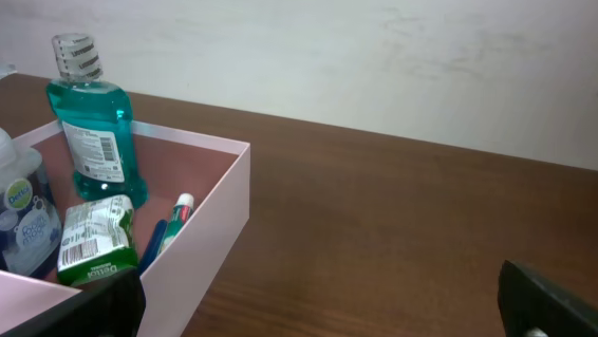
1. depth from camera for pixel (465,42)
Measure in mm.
Approx. 522 mm
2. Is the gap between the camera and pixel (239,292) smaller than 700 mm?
Yep
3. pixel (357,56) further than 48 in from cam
Nope
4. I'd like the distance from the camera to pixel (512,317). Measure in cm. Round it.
Approx. 8 cm
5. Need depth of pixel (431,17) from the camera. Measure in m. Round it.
Approx. 0.51 m
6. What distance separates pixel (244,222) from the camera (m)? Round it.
Approx. 0.37 m
